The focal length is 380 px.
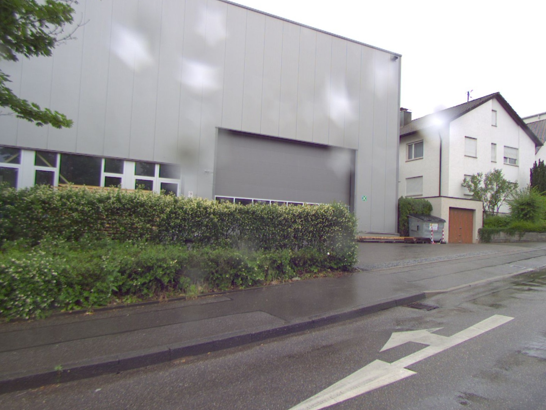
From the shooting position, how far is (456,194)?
86.6 feet

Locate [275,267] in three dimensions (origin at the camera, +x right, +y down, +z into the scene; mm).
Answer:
(50, 1262, 7864)

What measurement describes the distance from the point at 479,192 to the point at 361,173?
33.3 feet

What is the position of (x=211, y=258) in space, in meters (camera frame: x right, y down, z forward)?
(-1.15, 0.96, 7.05)

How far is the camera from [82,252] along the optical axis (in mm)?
6304

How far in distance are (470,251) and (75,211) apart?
13.7 meters

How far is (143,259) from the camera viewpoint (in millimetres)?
6021

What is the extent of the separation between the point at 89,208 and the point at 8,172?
13.6 m

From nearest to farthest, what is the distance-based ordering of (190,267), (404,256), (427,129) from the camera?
(190,267) < (404,256) < (427,129)

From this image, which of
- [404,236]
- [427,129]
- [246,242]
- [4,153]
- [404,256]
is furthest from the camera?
[427,129]

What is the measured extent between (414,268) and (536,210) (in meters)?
17.4

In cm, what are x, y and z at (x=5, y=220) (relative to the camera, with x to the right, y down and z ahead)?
(-461, 26, 658)

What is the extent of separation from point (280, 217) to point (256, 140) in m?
11.3

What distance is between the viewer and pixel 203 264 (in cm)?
681

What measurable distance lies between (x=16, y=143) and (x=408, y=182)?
25.8m

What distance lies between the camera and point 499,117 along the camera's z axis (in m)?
29.0

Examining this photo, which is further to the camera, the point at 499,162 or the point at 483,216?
the point at 499,162

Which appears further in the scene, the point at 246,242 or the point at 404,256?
the point at 404,256

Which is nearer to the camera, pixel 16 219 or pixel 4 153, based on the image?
pixel 16 219

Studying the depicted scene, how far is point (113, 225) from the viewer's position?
7251 millimetres

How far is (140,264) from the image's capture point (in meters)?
6.03

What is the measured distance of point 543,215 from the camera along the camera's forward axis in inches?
879

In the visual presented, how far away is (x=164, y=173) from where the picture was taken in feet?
55.2
